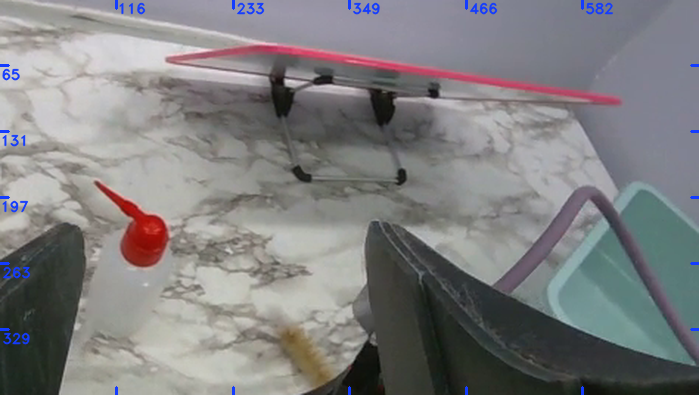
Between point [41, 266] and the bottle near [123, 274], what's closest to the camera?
point [41, 266]

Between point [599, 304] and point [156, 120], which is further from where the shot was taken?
point [599, 304]

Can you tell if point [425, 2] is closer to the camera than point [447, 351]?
no

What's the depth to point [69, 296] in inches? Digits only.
5.1

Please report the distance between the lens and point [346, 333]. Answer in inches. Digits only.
26.1

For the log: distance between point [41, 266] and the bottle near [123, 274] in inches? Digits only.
15.2

